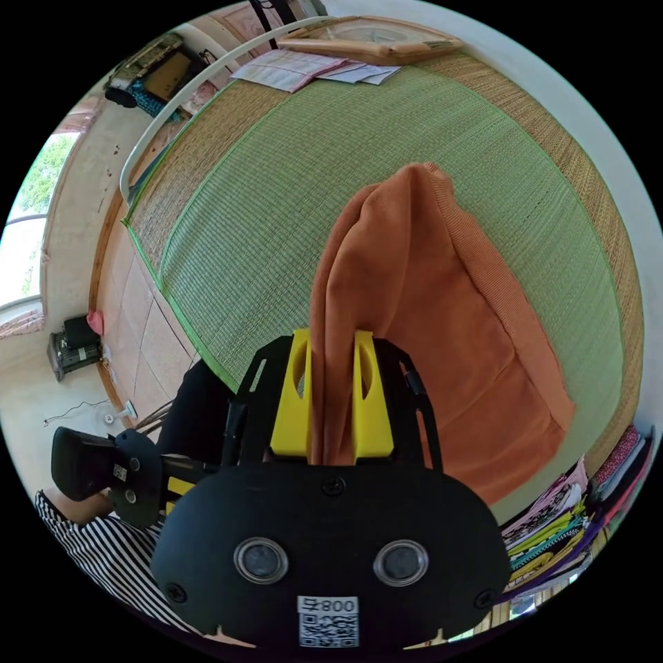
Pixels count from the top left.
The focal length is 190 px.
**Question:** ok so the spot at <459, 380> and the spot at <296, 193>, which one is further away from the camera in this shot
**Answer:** the spot at <296, 193>

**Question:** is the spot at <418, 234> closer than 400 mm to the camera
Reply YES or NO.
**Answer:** YES

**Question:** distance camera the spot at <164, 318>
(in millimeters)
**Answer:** 1001 mm

